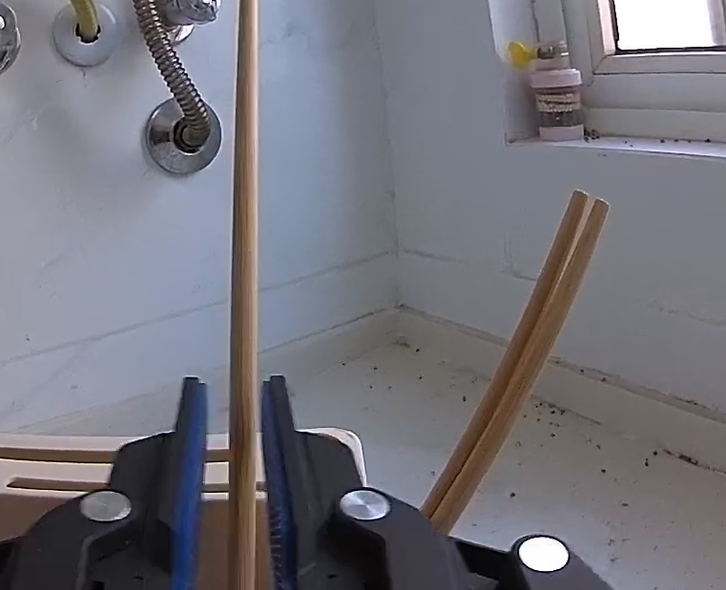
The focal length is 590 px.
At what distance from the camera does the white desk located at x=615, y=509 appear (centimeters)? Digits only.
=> 35.2
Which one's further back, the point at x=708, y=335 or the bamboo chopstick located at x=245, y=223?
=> point at x=708, y=335
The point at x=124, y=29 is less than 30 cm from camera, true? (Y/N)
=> N.
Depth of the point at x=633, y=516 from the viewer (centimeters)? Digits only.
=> 34.1
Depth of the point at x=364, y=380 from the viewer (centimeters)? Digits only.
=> 55.6
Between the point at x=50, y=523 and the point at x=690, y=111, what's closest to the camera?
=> point at x=50, y=523
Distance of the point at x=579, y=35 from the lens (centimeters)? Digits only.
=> 45.4
